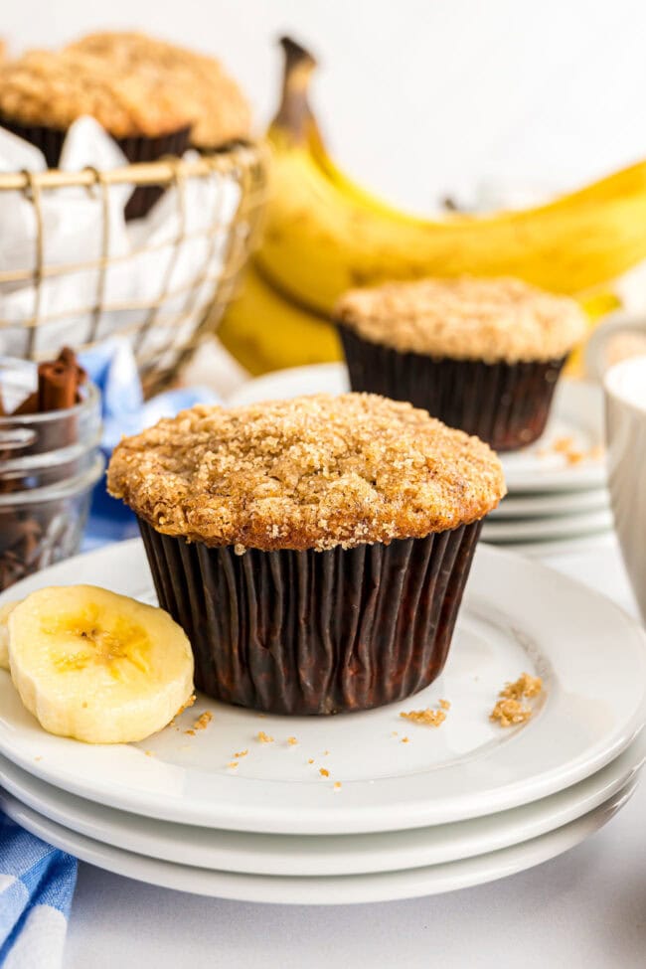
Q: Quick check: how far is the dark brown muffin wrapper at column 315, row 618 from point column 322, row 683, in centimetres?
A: 1.3
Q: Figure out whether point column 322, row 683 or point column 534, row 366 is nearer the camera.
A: point column 322, row 683
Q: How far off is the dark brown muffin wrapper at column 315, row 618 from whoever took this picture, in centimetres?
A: 34.2
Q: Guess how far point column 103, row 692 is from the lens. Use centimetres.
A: 31.4
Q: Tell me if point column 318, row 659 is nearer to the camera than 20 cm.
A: no
